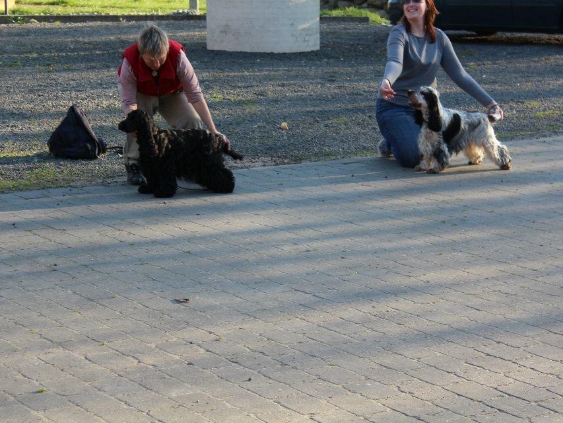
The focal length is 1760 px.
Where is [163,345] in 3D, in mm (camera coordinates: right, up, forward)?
(-665, -752, 9899)

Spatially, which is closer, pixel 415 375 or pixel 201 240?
pixel 415 375

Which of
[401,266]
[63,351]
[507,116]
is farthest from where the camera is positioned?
[507,116]

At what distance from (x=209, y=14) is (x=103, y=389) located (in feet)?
80.9

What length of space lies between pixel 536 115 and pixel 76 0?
105 ft

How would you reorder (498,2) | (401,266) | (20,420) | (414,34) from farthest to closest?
(498,2) → (414,34) → (401,266) → (20,420)

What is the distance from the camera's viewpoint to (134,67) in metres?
15.9

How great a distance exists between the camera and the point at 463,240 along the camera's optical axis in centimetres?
1384

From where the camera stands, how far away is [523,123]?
22.5 meters

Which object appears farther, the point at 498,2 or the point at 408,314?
the point at 498,2

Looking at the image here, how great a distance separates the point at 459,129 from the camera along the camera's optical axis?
680 inches

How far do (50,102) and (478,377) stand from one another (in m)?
15.5

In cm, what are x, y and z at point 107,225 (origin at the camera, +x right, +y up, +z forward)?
(-140, -11, 1424)

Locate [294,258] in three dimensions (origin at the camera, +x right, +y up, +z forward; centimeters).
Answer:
(10, -35, 1293)

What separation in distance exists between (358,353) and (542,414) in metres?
1.60

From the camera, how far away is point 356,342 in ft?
33.2

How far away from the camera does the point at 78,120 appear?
1800 centimetres

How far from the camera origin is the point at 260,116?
22797 mm

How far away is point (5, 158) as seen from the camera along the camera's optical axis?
59.7 feet

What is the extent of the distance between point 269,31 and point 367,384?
78.2ft

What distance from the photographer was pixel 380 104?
18.4 meters

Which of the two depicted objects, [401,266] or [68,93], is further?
[68,93]

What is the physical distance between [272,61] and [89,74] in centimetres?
411
